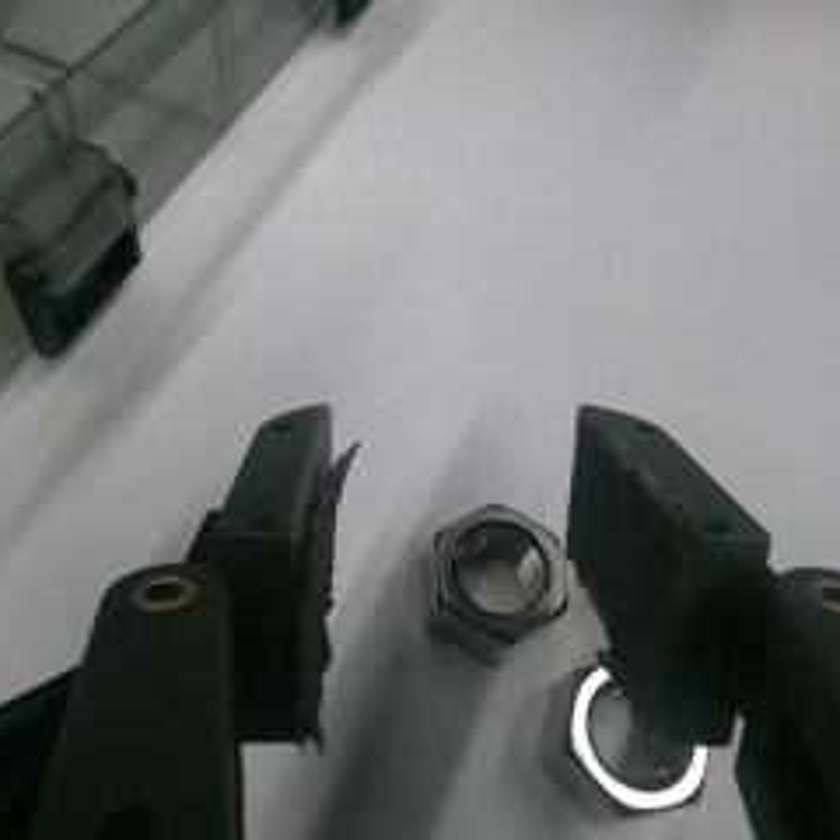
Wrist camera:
I'm about to grab the nut @ 498,565. How wide is it? Reply in plain English. -> 0.8 inches or so.
How far away does the nut @ 498,565 sit from the point where this was shot? Reply in plain English. -> Looks like 4.9 inches.
